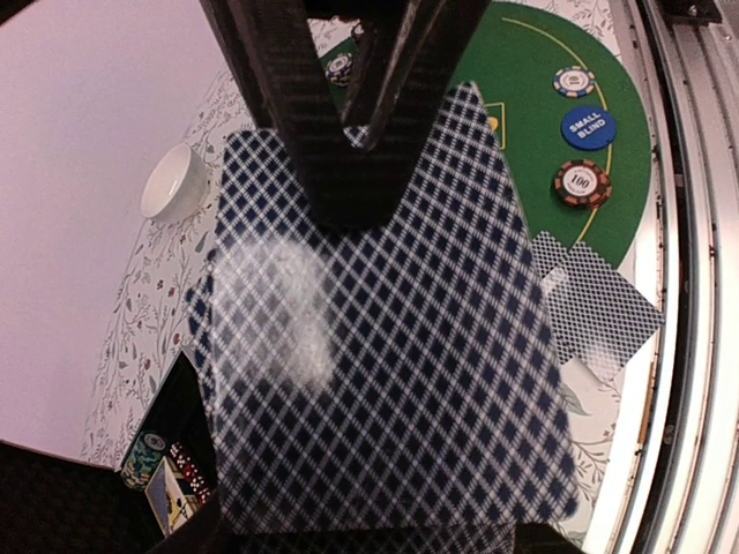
**Question:** Tell me the distance from the camera to the surface at x=681, y=148. I need it in centimetres. Digits only.
**Answer:** 24.2

**Question:** Tell me the distance from the camera to the surface at x=701, y=211. I need it in centimetres. Digits only.
**Answer:** 21.5

**Question:** Tell me the distance from the camera to the surface at x=226, y=442. I need it in centimetres. Digits only.
**Answer:** 6.0

**Question:** Tell me the distance from the camera to the surface at x=107, y=192. I need it in centimetres. Digits only.
**Answer:** 55.3

**Question:** Tell me the distance from the camera to the surface at x=180, y=459. I need it in centimetres. Digits only.
**Answer:** 35.5

**Question:** Tell me the distance from the camera to the surface at x=186, y=432. I need it in centimetres. Digits only.
**Answer:** 37.1

**Question:** Say the depth of the surface at x=216, y=109. I need it in centimetres. Digits only.
**Answer:** 62.9

